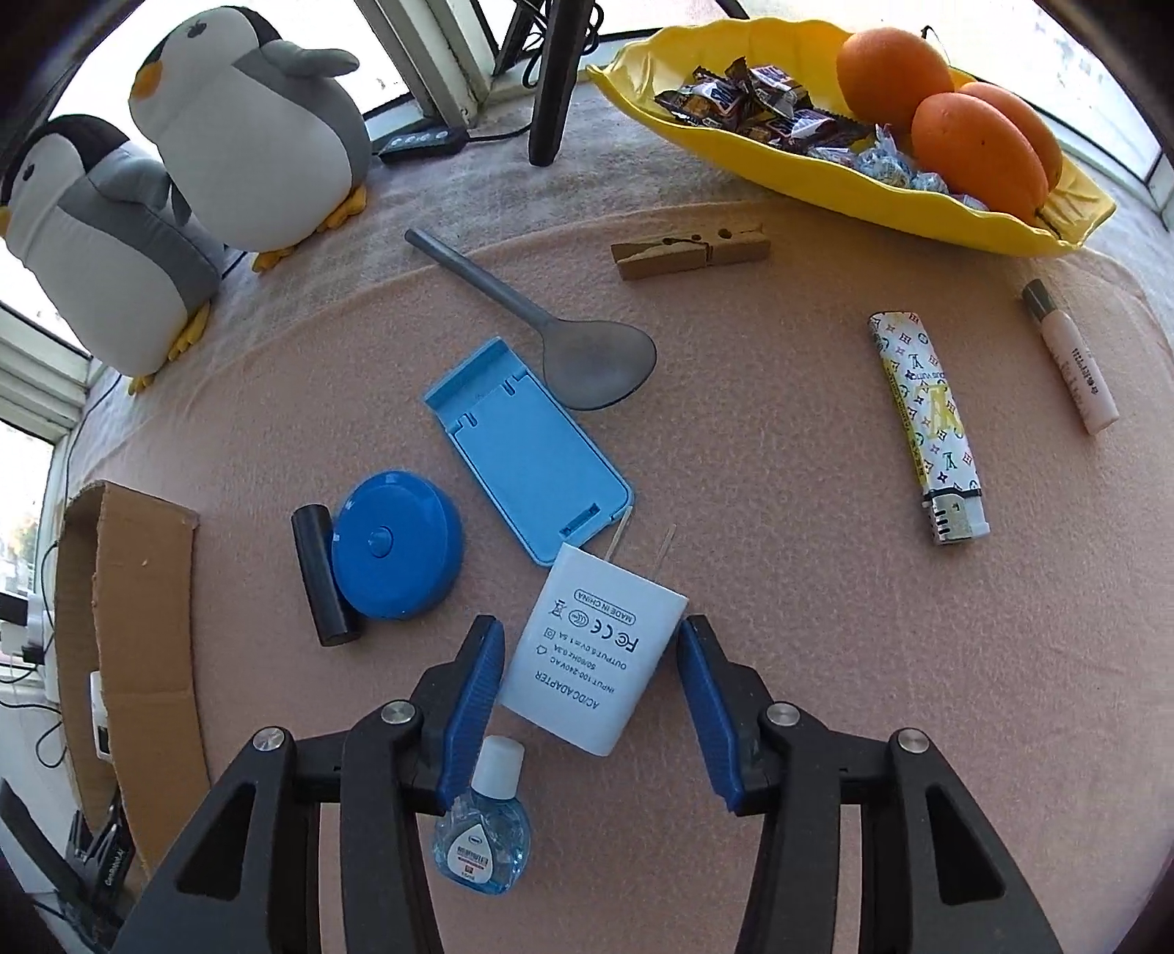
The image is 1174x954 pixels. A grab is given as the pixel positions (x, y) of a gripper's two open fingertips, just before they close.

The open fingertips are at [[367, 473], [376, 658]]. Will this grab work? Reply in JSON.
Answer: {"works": true}

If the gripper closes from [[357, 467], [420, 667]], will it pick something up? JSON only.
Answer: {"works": true}

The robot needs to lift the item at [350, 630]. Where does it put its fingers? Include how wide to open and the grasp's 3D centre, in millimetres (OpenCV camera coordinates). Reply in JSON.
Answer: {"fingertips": [[366, 469], [406, 655]], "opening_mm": 72, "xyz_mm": [-73, 17, 148]}

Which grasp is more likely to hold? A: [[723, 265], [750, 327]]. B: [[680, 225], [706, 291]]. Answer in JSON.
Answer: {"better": "B", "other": "finger_hits_object"}

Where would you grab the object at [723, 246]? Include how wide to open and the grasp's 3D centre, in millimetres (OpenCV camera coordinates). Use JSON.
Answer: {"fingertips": [[681, 227], [706, 287]], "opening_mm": 36, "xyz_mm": [40, -97, 151]}

